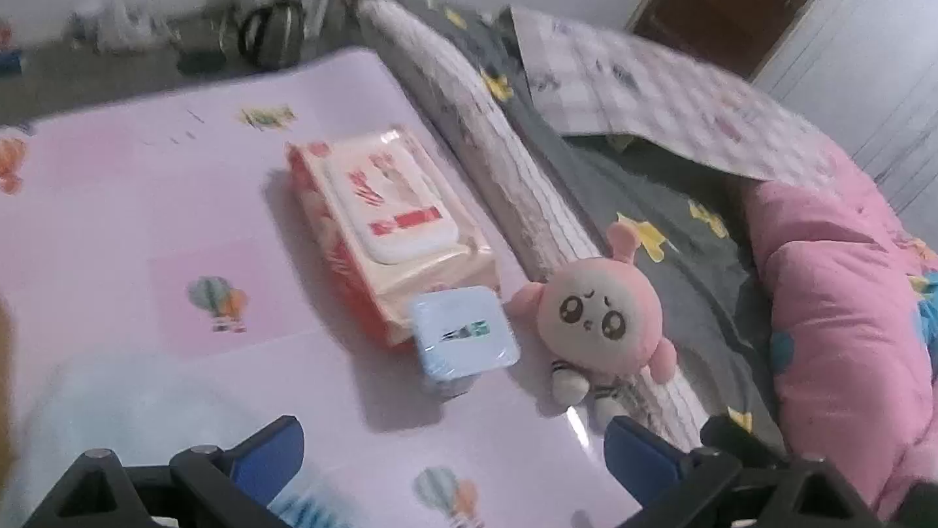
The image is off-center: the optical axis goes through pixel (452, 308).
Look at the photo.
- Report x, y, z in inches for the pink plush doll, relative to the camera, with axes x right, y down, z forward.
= (3.9, 0.3, 12.8)
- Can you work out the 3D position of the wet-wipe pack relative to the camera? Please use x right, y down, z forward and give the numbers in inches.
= (-1.8, -2.2, 13.6)
